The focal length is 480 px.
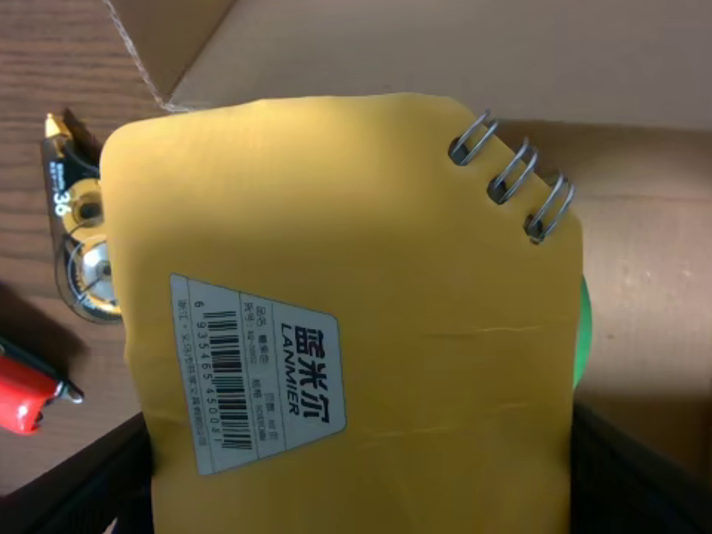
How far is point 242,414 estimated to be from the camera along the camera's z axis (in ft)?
0.250

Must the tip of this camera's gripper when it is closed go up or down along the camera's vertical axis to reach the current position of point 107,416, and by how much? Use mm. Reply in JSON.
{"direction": "down", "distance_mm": 36}

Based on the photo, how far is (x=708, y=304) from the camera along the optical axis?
19.0 centimetres

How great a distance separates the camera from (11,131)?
0.230 metres

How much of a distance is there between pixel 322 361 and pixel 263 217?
0.078 ft

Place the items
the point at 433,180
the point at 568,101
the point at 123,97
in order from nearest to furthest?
the point at 433,180, the point at 568,101, the point at 123,97

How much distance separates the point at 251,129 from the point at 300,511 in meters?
0.060

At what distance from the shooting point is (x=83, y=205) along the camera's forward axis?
21.3 centimetres

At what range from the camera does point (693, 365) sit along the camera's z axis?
0.629 ft

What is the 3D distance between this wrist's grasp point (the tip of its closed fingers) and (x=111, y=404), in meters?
0.183

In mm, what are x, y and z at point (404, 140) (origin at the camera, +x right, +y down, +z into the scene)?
(7, -19, 73)

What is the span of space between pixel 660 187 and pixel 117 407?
24.9cm

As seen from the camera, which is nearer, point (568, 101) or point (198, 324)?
point (198, 324)

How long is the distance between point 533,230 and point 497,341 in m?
0.018

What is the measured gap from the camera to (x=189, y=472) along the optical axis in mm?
78

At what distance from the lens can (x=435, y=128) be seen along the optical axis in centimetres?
7.3

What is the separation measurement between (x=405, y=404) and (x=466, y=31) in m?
0.094

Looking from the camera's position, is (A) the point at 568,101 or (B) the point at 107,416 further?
(B) the point at 107,416

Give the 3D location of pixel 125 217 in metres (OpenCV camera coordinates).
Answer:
(-0.035, -0.008, 0.075)

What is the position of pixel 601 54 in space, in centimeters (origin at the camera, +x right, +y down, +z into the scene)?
(5.8, -5.0, 10.9)

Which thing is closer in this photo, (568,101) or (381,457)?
(381,457)

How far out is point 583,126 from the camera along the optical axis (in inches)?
4.13

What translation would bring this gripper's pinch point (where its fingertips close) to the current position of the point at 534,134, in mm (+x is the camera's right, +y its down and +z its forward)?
(40, -66, 19)

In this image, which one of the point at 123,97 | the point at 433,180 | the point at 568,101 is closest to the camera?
the point at 433,180

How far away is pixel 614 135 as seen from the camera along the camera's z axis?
4.31 inches

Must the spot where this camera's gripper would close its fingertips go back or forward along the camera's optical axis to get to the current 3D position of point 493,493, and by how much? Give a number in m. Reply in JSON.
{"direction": "back", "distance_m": 0.019}
